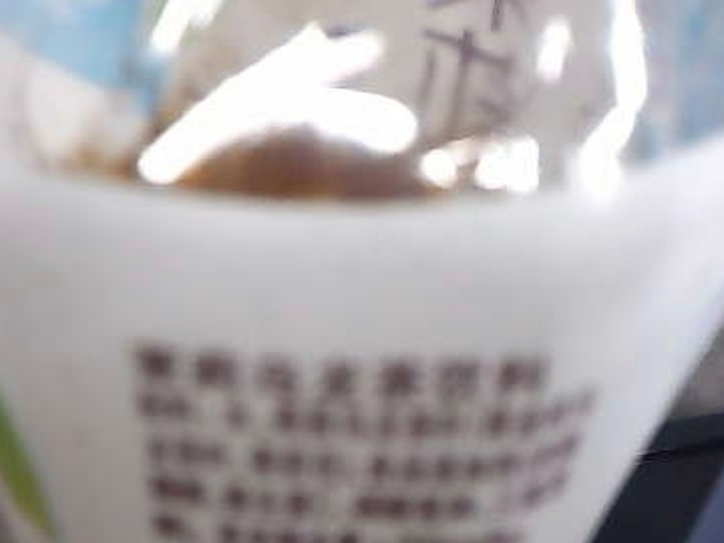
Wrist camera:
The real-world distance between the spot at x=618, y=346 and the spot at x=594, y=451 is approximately 0.03 m.
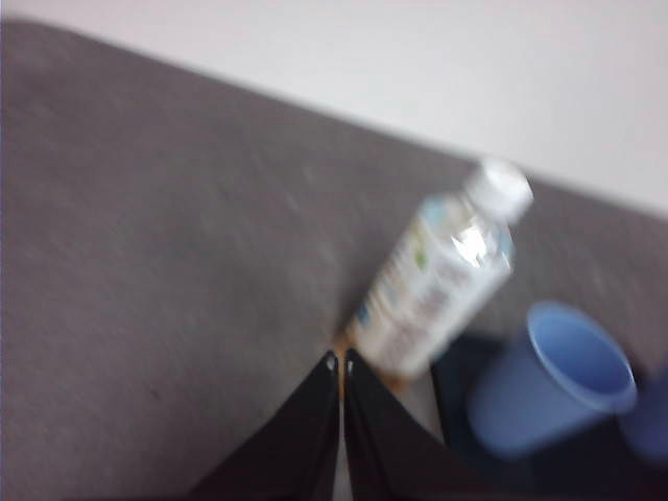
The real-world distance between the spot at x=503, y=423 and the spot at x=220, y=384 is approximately 0.21 m.
